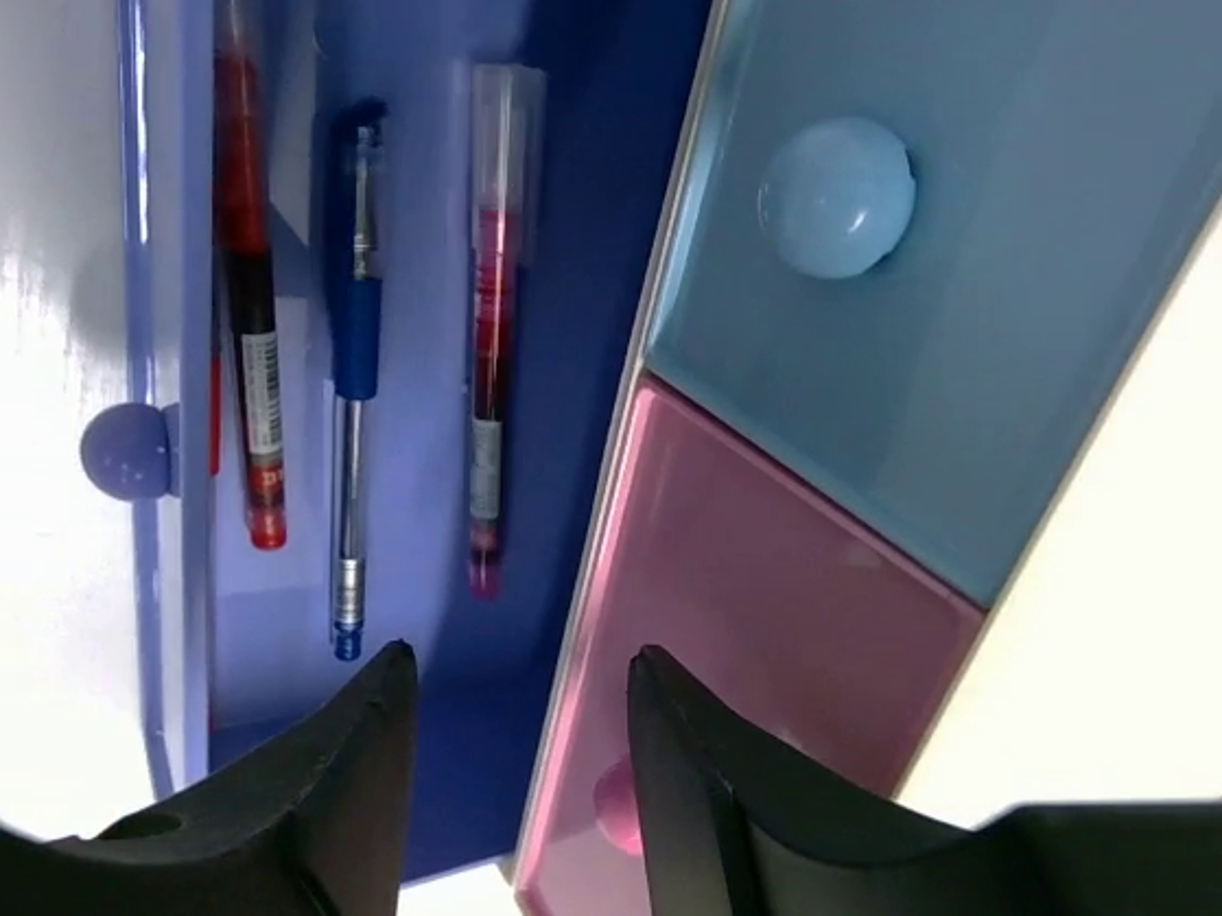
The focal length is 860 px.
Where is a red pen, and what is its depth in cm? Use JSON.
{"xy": [510, 92], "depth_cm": 19.3}
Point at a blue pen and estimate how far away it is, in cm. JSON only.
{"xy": [355, 283], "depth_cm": 19.6}
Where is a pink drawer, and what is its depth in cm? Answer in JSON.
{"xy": [729, 567], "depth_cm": 14.0}
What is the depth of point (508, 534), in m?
0.260
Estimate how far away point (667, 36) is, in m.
0.202
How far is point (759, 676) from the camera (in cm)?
13.6
